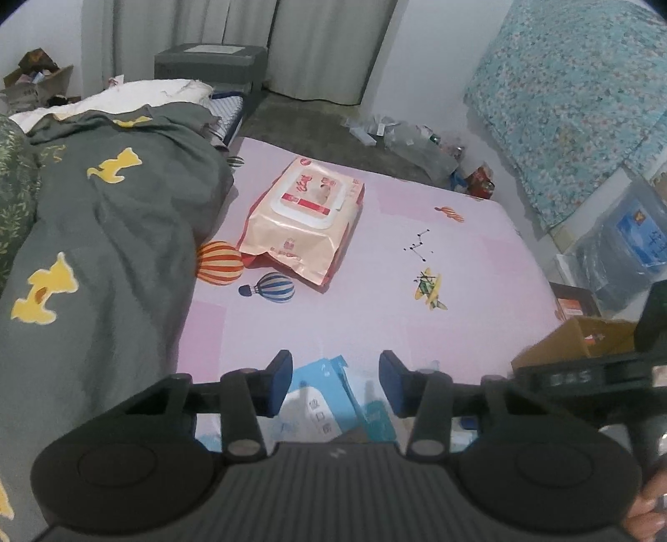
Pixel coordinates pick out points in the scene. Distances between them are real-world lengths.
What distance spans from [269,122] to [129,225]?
1626mm

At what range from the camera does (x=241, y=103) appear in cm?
48.4

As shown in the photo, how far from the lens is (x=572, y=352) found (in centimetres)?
25.9

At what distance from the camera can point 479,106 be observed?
1.46 metres

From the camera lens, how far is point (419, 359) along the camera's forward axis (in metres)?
0.33

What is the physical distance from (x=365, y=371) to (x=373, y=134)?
178.7 centimetres

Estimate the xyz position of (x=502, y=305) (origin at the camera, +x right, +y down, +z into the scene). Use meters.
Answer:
(0.252, 0.032, 0.418)

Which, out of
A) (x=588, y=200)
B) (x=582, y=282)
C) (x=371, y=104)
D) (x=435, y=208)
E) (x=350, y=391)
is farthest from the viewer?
(x=371, y=104)

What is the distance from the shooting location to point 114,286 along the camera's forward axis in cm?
22.0

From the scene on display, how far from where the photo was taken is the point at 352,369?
0.30 meters

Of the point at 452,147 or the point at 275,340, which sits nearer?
the point at 275,340

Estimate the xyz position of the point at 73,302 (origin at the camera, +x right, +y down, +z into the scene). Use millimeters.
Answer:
(-211, 14, 186)

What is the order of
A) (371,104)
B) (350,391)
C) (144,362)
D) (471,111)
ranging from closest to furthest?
1. (144,362)
2. (350,391)
3. (471,111)
4. (371,104)

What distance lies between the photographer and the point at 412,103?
173.7 centimetres

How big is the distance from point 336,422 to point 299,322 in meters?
0.12

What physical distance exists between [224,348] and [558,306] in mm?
557

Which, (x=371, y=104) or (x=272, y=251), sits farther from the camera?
(x=371, y=104)

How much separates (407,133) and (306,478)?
75.85 inches

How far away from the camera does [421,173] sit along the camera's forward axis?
1595 mm

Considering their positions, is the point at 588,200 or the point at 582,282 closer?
the point at 582,282

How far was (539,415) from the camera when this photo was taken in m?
0.07

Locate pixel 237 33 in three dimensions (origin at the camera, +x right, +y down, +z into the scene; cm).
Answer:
(-65.0, -168.7, 150.9)

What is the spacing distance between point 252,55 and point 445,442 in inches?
69.40
